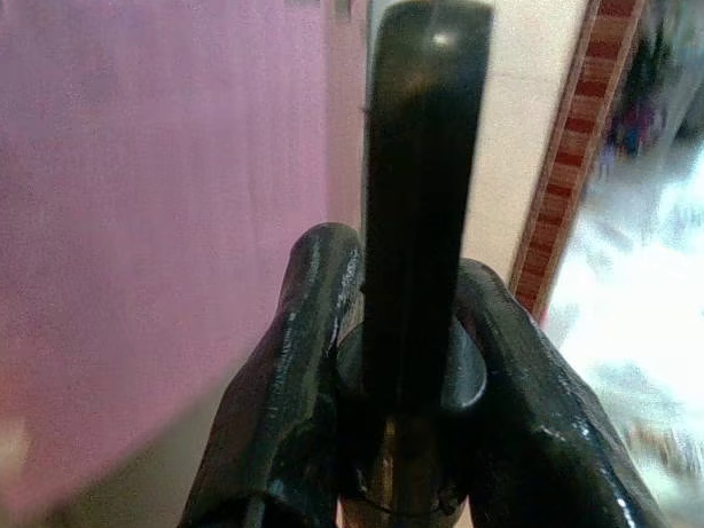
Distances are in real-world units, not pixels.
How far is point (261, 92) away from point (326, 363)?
462mm

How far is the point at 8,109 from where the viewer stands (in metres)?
0.272

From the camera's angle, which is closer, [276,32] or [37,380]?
[37,380]

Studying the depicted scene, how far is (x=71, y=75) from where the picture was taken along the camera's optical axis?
298 millimetres

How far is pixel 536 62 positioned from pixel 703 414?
1.002 m

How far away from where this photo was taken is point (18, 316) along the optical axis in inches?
12.07

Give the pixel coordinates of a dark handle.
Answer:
(420,196)

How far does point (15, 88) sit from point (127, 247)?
133 mm

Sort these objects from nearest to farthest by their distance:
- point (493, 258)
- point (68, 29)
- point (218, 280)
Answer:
point (68, 29), point (218, 280), point (493, 258)

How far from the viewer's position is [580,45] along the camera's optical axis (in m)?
0.585

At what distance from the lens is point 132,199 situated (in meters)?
0.363

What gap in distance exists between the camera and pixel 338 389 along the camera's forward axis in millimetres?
64

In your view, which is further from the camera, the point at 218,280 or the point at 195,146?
the point at 218,280

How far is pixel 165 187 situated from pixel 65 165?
8.8cm

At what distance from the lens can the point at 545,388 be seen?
5.9 centimetres

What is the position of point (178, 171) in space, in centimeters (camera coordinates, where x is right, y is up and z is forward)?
(-14.7, 7.9, 39.8)

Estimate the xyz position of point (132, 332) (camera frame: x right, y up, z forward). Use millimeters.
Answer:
(-185, -58, 397)

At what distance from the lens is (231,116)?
0.442m
